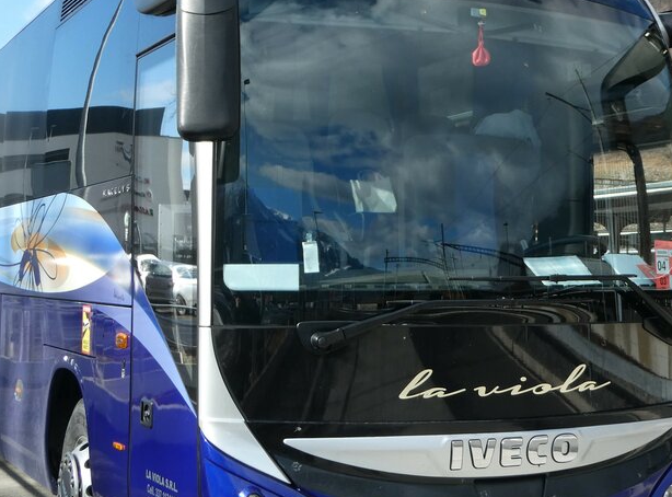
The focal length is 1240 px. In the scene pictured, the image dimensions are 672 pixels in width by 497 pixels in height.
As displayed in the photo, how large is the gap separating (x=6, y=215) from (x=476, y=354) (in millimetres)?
4552

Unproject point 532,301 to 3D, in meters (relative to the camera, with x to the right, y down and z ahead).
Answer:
(0.80, 0.22, 5.03)

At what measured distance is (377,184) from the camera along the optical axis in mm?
4910

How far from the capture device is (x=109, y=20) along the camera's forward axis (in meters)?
6.59

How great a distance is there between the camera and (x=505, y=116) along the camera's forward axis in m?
5.19

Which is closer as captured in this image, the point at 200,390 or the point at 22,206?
the point at 200,390

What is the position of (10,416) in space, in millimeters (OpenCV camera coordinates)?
(-2079, 1071, 8057)

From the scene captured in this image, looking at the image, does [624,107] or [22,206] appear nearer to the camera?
[624,107]

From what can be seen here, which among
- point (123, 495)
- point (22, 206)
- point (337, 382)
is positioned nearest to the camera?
point (337, 382)

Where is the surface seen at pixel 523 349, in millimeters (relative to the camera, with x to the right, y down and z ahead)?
(759, 409, 4995)

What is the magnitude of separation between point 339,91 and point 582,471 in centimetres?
186

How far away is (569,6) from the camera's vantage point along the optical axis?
5.51 meters

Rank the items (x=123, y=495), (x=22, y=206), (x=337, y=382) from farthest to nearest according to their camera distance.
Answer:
(x=22, y=206) > (x=123, y=495) > (x=337, y=382)

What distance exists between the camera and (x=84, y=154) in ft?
21.5

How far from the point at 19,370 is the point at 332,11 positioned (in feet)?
12.5

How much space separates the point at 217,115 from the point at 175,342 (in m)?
1.06

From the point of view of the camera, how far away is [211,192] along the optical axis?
15.9 ft

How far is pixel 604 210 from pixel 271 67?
156 centimetres

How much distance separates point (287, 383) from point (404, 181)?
93cm

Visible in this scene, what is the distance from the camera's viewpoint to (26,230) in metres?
7.74

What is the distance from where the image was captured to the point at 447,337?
487 cm

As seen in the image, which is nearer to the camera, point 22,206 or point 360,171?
point 360,171

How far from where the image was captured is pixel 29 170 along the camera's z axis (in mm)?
7896
